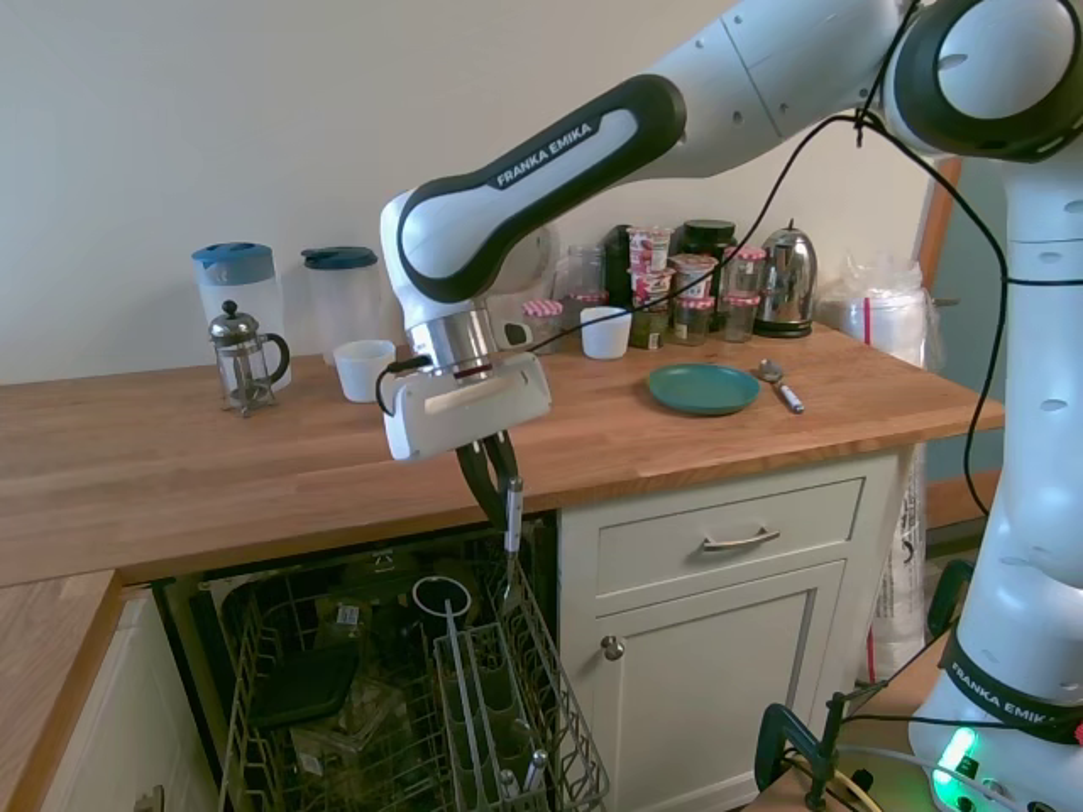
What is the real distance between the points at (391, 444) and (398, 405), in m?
0.041
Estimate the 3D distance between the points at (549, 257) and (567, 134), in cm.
15.3
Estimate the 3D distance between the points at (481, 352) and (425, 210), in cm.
16.8
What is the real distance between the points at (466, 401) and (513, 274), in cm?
14.8
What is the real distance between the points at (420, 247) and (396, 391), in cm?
14.9
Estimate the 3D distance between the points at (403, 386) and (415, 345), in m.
0.058
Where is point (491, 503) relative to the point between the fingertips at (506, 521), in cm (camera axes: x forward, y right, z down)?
-1.9, -1.5, -2.3
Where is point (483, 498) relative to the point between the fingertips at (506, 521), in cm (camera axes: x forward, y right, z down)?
-1.4, -2.4, -2.7
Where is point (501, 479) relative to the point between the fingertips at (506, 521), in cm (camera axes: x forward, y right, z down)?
-0.2, -0.5, -4.5
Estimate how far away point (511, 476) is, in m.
0.712
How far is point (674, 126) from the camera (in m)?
0.493
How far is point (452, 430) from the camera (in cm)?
66.0
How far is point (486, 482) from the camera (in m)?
0.687
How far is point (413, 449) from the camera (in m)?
0.626
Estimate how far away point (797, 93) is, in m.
0.488
